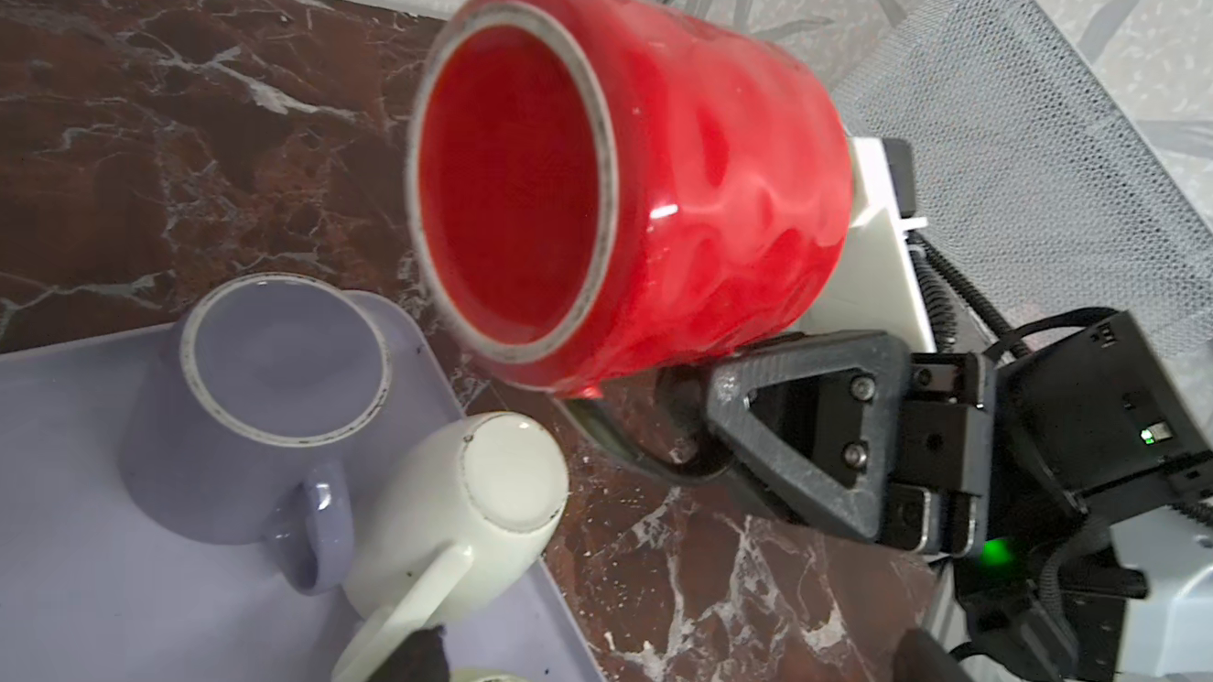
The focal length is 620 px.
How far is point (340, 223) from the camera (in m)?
0.396
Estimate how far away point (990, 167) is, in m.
0.590
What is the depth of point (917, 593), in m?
0.639
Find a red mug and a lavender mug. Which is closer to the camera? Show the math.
Red mug: pixel (630, 165), depth ~ 10.7 cm
Lavender mug: pixel (264, 390), depth ~ 23.2 cm
Comparison: 10.7 < 23.2
Closer: red mug
